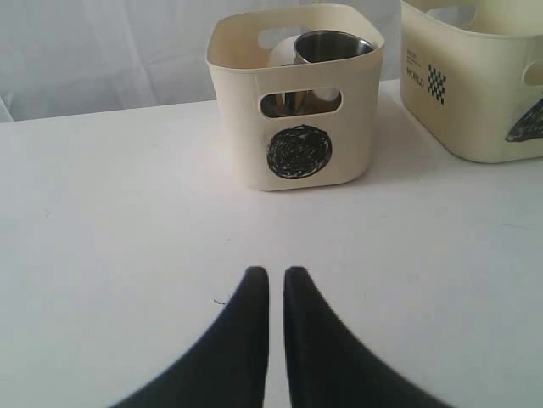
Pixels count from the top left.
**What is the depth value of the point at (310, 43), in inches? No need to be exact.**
Roughly 19 in from the viewpoint.

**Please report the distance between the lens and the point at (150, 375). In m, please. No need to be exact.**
Around 0.31 m.

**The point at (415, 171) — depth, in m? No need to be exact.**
Looks like 0.48 m.

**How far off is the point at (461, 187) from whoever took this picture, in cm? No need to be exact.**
45 cm.

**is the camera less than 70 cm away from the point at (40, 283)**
yes

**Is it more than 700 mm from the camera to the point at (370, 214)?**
no

